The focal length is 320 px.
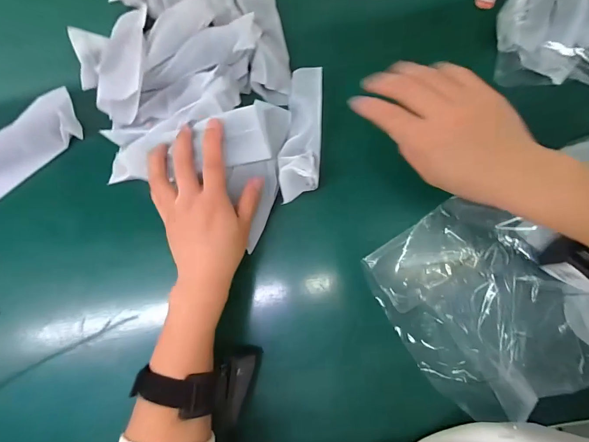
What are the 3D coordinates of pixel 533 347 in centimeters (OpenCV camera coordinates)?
(23.7, 12.5, 29.2)

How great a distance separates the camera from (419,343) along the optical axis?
32.7cm

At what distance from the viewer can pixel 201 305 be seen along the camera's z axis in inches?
11.69

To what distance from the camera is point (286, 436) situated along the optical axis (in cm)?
37.5

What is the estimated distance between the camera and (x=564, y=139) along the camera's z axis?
0.351 metres

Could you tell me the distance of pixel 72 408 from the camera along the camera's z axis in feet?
1.467

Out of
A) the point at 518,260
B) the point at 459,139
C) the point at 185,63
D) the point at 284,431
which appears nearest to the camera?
the point at 459,139

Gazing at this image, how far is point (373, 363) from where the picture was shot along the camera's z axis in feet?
1.297

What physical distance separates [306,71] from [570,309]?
361mm

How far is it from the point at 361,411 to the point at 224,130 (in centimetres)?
35.7

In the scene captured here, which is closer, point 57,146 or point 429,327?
point 429,327

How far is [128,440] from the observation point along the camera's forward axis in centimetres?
28.0

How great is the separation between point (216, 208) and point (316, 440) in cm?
29.7

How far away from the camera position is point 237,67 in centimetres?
35.4

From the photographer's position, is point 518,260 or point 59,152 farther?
point 59,152

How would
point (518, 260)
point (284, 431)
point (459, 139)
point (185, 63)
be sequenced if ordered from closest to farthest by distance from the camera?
point (459, 139) → point (518, 260) → point (185, 63) → point (284, 431)

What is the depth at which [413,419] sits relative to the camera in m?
0.356

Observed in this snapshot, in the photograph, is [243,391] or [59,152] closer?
[243,391]

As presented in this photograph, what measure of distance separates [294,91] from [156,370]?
299 mm

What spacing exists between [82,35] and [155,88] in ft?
0.417

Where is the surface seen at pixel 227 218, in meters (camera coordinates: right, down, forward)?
(-0.062, -0.002, 0.309)

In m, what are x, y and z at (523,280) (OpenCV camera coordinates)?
(0.237, 0.061, 0.306)

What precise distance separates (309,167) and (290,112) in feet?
0.223
